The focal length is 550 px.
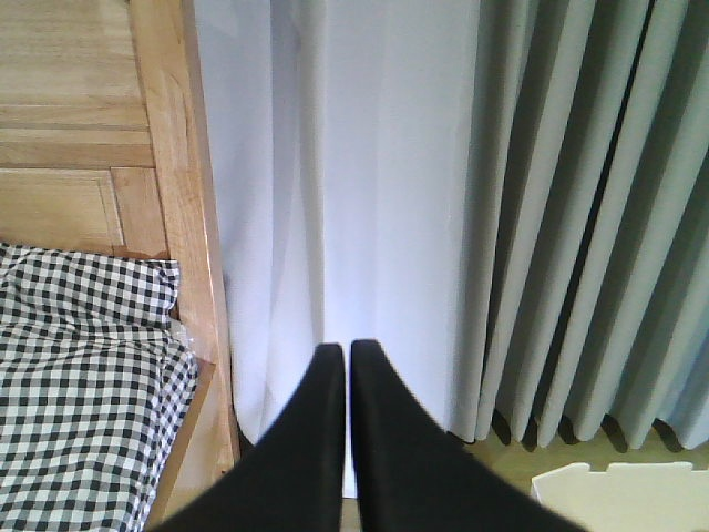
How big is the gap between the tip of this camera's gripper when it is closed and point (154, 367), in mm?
647

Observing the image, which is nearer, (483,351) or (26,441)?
(26,441)

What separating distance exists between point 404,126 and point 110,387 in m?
0.544

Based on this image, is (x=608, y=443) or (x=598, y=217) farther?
(x=608, y=443)

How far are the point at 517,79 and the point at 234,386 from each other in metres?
0.706

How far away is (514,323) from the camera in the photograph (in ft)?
3.810

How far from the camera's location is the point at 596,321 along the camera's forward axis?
1.151 metres

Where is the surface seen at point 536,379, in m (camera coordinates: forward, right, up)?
(1.178, 0.413, -0.292)

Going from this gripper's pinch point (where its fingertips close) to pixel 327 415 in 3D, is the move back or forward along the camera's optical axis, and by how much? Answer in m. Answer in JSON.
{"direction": "back", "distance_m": 0.033}

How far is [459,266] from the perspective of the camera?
36.31 inches

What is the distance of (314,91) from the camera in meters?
0.780

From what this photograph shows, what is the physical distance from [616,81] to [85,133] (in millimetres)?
800

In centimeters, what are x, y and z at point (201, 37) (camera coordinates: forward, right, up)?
(81.1, -20.8, 30.2)

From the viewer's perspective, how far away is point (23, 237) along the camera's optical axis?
0.823m

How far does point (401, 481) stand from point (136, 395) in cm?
66.6

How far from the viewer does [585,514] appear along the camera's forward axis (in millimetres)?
695

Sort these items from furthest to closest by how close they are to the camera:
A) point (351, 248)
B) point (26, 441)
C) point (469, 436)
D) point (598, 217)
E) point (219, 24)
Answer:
point (469, 436), point (598, 217), point (351, 248), point (219, 24), point (26, 441)

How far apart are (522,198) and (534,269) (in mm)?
194

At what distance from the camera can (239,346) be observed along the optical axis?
969mm

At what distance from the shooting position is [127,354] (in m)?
0.712

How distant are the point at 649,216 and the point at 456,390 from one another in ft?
1.689

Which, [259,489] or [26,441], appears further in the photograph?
[26,441]

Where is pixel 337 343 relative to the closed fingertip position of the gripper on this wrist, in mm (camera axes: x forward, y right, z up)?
(813, -10, -140)

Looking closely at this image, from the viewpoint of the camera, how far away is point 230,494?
6.6 cm

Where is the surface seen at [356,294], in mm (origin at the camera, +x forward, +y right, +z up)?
(925, 23, -87)

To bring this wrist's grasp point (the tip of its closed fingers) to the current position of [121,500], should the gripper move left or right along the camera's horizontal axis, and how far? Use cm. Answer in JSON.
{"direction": "left", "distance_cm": 22.8}

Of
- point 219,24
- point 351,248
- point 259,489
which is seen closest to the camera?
point 259,489
